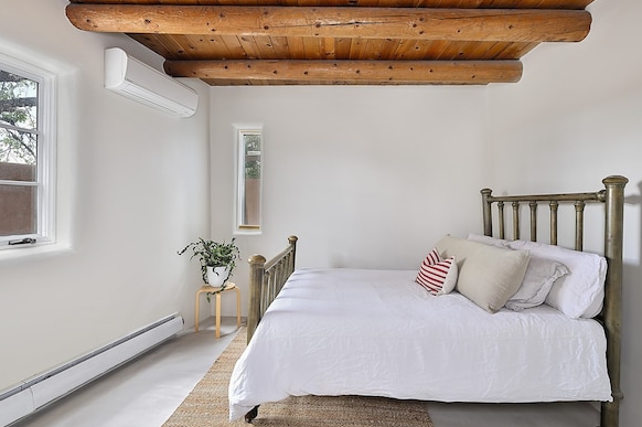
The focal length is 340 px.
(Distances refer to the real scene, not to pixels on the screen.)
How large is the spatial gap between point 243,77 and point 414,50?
1.47 meters

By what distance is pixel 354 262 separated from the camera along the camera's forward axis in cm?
352

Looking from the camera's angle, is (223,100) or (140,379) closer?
(140,379)

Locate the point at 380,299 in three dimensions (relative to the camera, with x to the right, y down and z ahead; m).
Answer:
(0.36, 0.53, 2.10)

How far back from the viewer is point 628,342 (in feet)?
6.21

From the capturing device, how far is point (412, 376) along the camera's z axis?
5.61 feet

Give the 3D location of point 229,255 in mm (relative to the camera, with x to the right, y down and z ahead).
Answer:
(-873, 400, 3215)

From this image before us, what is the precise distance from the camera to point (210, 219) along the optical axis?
358 cm

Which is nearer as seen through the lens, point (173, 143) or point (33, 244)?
point (33, 244)

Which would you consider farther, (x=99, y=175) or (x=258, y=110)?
(x=258, y=110)

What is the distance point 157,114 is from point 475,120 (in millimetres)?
3009

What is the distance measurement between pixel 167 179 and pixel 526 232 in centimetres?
307

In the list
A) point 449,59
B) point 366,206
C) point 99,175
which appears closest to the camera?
point 99,175

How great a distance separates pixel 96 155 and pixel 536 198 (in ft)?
10.0

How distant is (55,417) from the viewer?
6.08 feet

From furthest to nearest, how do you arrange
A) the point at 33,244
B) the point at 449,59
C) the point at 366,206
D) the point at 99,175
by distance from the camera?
the point at 366,206
the point at 449,59
the point at 99,175
the point at 33,244

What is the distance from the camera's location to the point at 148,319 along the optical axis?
2678mm

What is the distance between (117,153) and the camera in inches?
93.6

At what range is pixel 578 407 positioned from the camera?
2102mm

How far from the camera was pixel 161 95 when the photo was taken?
2585mm

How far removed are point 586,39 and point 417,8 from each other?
1.10 m

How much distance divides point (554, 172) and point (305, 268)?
2165 millimetres

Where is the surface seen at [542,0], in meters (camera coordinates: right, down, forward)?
(1.35, -1.30, 2.09)
